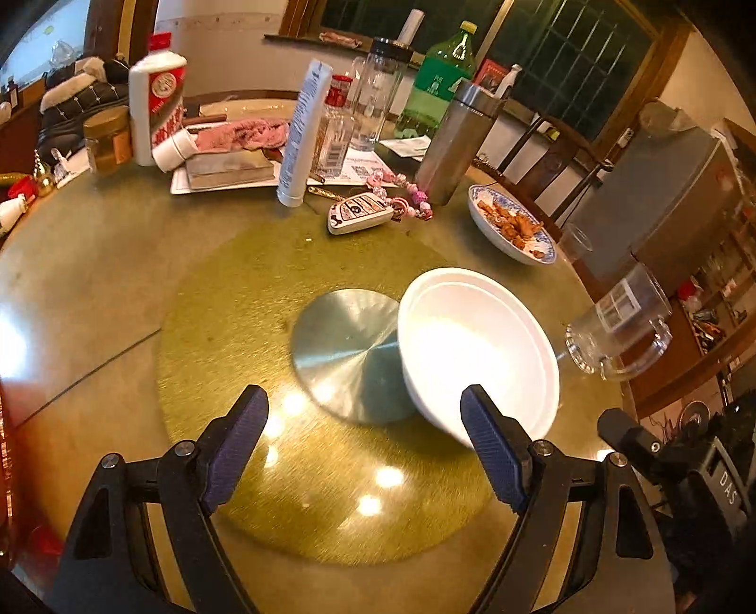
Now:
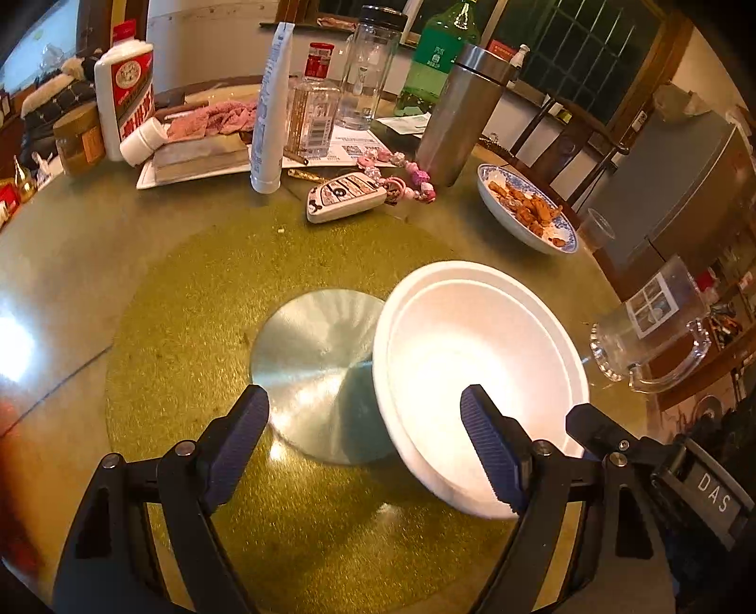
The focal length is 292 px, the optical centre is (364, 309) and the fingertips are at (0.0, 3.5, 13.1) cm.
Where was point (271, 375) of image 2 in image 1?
[309, 355]
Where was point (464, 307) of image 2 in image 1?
[461, 306]
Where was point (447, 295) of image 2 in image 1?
[446, 293]
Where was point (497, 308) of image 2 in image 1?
[487, 309]
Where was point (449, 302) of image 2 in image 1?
[447, 299]
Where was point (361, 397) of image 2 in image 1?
[381, 373]
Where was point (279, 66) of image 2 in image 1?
[316, 101]
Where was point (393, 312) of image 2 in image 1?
[407, 307]
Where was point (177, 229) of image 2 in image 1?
[210, 233]
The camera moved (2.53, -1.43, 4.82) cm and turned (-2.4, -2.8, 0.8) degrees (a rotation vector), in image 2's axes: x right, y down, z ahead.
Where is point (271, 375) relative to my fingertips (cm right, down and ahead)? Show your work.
Same point in image 1: (309, 355)
Lens distortion: too large to triangulate
Depth by eye: about 16.6 cm
Right of the camera: about -5.6 cm
Down from the camera: about 3.9 cm
From the fingertips = (right, down, depth) - fingertips = (-5.6, 3.9, 16.6) - (0.0, 3.5, 13.1) = (-5.6, 0.4, 3.5) cm
Between the fingers? no
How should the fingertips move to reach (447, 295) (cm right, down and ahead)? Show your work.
Same point in image 1: (446, 293)
Lens distortion: small
Without the rotation = (446, 293) rotated by (2.4, 2.8, -0.8) degrees = (462, 279)
Shift in y = 279 - 295 = -16 px
Pixels from centre = 279 - 309 = -30 px
Depth = (focal length * move down - pixels from centre * move ahead) / shift = (292 * (-1.43) - (-30) * 4.82) / (-16) = (-417.56 - (-144.6)) / (-16) = -272.96 / (-16) = 17.1 cm
Right of the camera: about 5.0 cm
Down from the camera: about -0.9 cm
From the fingertips = (right, down, depth) - fingertips = (5.0, -0.9, 17.1) - (0.0, 3.5, 13.1) = (5.0, -4.4, 4.0) cm
Between the fingers? no
